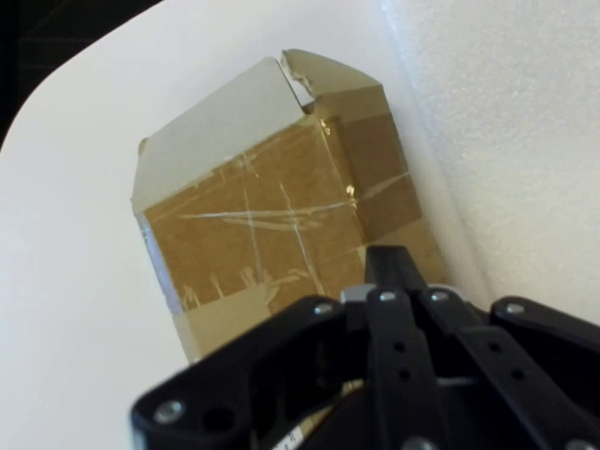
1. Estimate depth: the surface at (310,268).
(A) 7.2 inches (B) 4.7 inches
A
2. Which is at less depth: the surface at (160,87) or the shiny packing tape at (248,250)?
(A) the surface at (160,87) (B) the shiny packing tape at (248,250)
B
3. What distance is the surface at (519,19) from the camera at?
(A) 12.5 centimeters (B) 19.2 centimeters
B
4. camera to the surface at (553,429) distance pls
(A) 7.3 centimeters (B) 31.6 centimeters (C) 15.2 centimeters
A
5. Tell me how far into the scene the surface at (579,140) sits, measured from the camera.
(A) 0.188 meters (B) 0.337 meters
A
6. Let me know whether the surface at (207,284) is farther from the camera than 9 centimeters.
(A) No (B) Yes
B
